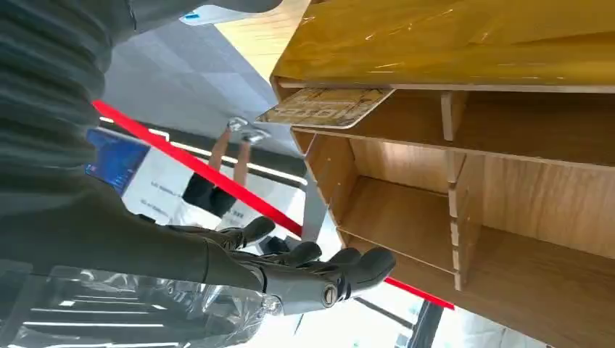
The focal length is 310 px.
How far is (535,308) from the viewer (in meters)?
0.197

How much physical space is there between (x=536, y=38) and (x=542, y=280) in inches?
6.48

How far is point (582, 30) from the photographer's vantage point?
0.104 meters

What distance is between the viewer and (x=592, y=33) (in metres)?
0.102

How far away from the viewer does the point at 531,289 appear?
0.666ft

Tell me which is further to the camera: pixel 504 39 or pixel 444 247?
pixel 444 247

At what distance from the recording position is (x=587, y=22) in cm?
10.4

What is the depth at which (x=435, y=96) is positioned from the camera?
16.3cm

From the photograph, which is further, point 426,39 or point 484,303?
point 484,303

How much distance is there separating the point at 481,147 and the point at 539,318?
135 millimetres

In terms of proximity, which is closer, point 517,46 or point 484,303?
point 517,46

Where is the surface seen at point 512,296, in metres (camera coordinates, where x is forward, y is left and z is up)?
(0.205, -0.135, -0.080)

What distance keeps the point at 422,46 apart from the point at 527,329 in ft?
0.604

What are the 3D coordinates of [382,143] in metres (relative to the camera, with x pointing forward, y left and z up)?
(0.237, -0.056, 0.025)

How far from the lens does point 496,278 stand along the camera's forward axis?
215mm

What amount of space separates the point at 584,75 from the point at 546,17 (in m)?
0.028

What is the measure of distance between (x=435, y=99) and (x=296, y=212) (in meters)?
3.089

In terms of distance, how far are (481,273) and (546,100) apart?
0.133m

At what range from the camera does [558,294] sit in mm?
195

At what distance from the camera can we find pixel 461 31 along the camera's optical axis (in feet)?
0.431

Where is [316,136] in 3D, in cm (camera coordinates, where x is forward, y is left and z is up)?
(22.7, -0.6, 2.9)
